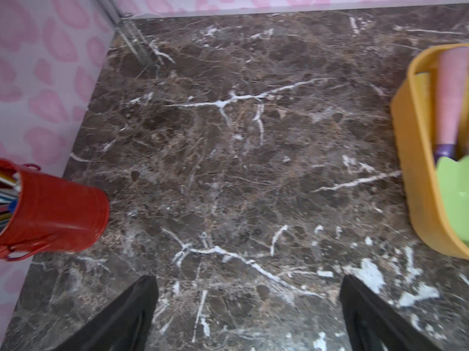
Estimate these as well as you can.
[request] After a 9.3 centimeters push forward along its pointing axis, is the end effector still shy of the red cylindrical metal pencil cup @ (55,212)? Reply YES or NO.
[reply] YES
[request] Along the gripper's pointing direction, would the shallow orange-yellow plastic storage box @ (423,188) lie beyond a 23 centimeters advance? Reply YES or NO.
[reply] NO
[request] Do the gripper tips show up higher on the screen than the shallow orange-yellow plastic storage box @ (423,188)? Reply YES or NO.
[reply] NO
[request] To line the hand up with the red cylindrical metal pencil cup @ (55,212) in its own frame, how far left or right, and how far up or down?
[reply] left: 22.2 centimeters; down: 5.2 centimeters
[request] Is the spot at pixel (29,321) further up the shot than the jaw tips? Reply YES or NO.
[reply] NO
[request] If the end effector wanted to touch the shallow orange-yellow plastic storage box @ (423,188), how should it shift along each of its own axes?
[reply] right: 19.2 centimeters; down: 2.1 centimeters; forward: 12.2 centimeters
